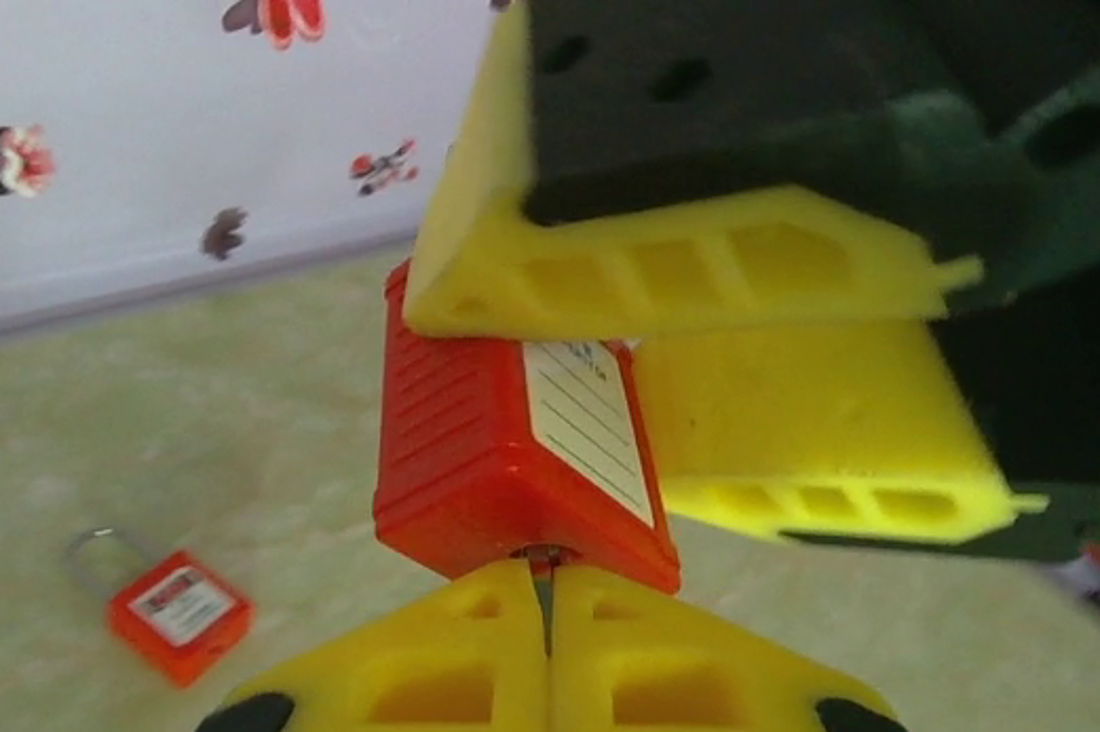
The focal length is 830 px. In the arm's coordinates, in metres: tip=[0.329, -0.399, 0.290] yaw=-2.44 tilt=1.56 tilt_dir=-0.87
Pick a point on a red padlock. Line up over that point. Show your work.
Red padlock: at (511, 441)
Spot straight below the gripper: (552, 558)
Offset right in the image ~ -0.009 m
Offset up in the image ~ 0.001 m
Image right, in the arm's axes = (cos(yaw), sin(yaw)) = (cos(-2.44), sin(-2.44)) = (-0.764, -0.645)
Image up, in the arm's axes = (-sin(yaw), cos(yaw)) = (0.645, -0.764)
Move = offset right * image right + offset up * image up = -0.009 * (-0.764, -0.645) + 0.001 * (0.645, -0.764) = (0.008, 0.005) m
Goal = tip + move = (0.329, -0.399) + (0.008, 0.005) = (0.337, -0.394) m
Distance to move = sqrt(0.008**2 + 0.005**2) = 0.009 m
Lined up before moving (within 0.02 m)? 0.009 < 0.02, so yes
